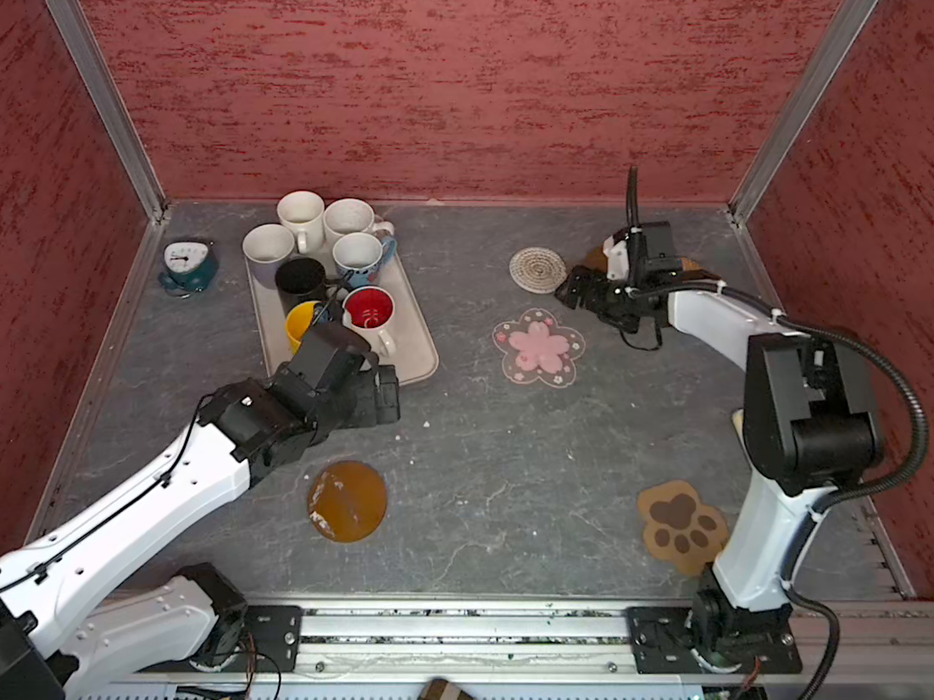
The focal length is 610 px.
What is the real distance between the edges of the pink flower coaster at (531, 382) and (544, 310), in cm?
13.6
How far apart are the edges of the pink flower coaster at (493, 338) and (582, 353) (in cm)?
15.1
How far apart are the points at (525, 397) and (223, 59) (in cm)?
74.1
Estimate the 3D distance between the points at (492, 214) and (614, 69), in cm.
35.5
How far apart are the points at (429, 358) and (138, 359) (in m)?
0.49
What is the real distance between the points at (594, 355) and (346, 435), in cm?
42.6
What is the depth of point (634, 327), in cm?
92.7
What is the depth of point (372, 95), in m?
1.07
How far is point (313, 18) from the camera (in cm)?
95.5
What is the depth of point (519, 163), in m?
1.19
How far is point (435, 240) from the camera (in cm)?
118.6
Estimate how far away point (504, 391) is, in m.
0.98
